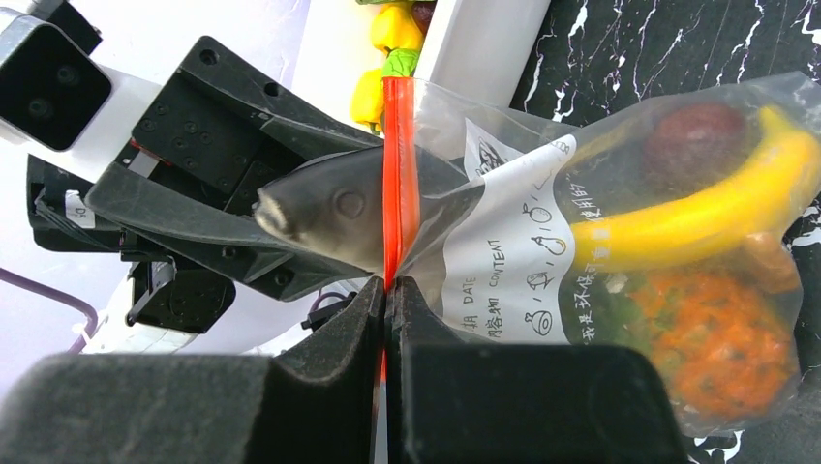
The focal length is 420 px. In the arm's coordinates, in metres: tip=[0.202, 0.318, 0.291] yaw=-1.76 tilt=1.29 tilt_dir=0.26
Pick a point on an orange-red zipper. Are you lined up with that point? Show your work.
Orange-red zipper: pixel (399, 164)
Going straight down, the gripper lands at: (447, 286)
Offset right in the image ~ 0.014 m (measured parallel to the ground, though from here the point appears left of the landing spot)
Offset up in the image ~ 0.040 m
Image right, in the arm's axes = (cos(yaw), sin(yaw)) = (cos(-1.76), sin(-1.76)) = (-0.188, -0.982)
Image up, in the arm's axes = (-sin(yaw), cos(yaw)) = (0.982, -0.188)
Move = offset right * image right + offset up * image up = 0.014 * (-0.188, -0.982) + 0.040 * (0.982, -0.188) = (0.037, -0.021) m
Target = tip + move = (0.202, 0.318) + (0.037, -0.021) = (0.239, 0.297) m
Distance to move = sqrt(0.037**2 + (-0.021)**2) = 0.043 m
Lined up (within 0.02 m)? 0.043 >= 0.02, so no
